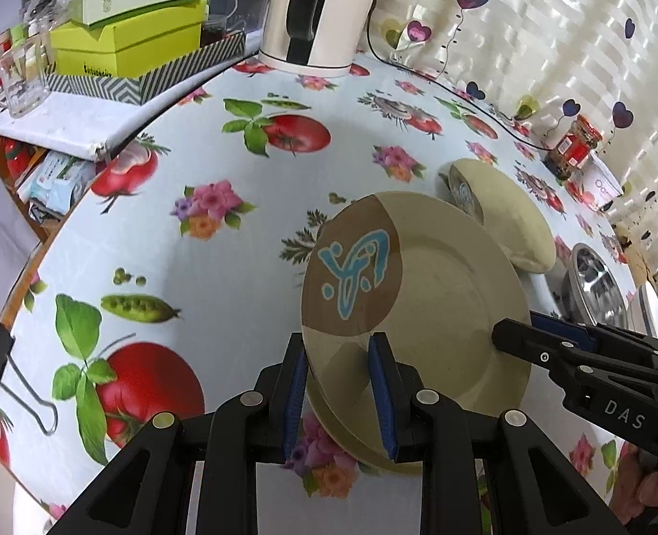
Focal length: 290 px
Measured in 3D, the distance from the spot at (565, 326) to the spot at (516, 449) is 14 cm.
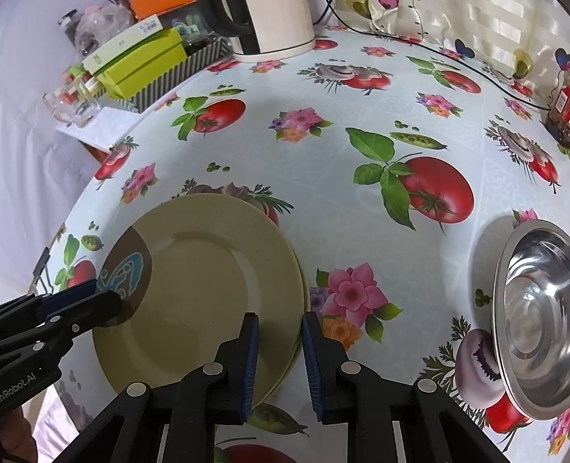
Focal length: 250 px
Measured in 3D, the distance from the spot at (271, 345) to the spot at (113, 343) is 11 cm.
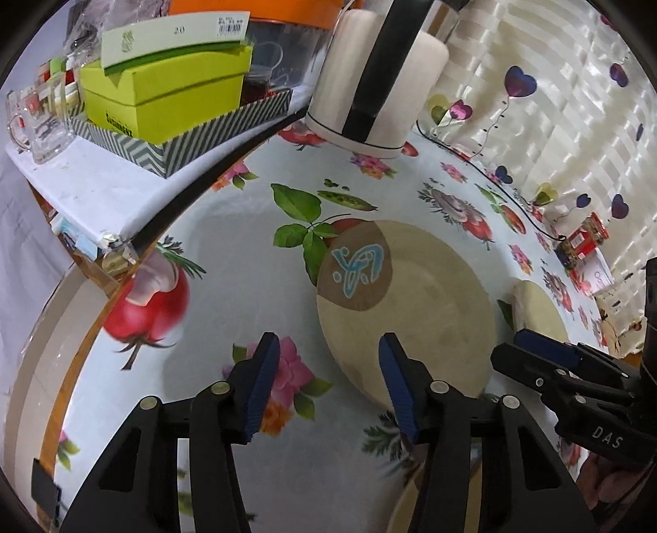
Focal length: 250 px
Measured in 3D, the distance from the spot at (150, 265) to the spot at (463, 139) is 55 cm.
